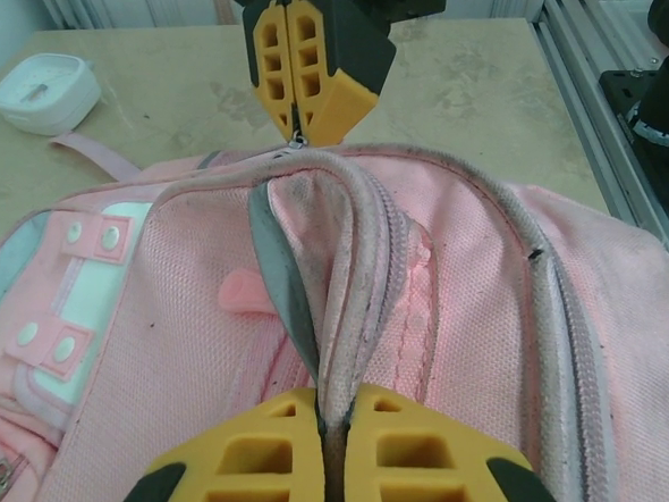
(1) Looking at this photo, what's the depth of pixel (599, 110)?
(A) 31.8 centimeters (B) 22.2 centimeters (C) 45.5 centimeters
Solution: (C) 45.5 centimeters
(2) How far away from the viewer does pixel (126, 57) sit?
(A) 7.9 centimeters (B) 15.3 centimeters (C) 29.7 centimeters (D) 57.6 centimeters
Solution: (D) 57.6 centimeters
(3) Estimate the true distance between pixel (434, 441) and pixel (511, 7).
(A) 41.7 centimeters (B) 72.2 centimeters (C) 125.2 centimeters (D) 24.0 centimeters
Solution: (B) 72.2 centimeters
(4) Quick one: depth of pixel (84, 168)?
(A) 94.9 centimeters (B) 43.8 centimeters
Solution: (B) 43.8 centimeters
